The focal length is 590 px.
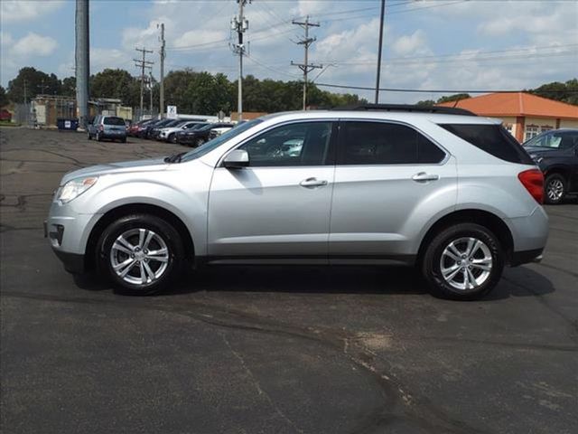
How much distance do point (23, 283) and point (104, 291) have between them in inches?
36.5

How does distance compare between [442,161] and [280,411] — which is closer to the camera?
[280,411]

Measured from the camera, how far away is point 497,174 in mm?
5785

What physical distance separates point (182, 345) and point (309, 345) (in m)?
0.97

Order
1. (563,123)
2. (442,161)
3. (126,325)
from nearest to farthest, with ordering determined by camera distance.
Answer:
(126,325), (442,161), (563,123)

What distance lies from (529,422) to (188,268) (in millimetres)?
4114

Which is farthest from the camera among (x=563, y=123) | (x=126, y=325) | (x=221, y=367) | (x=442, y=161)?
(x=563, y=123)

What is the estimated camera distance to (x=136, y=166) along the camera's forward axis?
5730mm

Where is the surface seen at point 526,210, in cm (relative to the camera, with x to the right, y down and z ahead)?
(234, -7, 582)

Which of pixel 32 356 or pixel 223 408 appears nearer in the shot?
pixel 223 408

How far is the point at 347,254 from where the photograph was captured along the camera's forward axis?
568 cm

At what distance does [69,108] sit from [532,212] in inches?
2863

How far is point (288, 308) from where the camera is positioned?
17.8 ft

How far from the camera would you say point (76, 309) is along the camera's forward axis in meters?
5.22

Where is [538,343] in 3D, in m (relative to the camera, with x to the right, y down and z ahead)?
(2.04, 1.03, 4.81)

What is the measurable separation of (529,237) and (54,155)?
2200 cm

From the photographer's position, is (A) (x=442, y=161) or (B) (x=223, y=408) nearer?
(B) (x=223, y=408)

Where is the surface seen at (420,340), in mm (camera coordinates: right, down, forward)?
(1062, 996, 4758)

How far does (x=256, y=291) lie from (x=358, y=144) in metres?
1.78

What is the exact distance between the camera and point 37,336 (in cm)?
456

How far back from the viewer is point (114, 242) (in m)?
5.50

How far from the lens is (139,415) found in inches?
134

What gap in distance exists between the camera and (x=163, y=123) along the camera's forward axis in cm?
4906
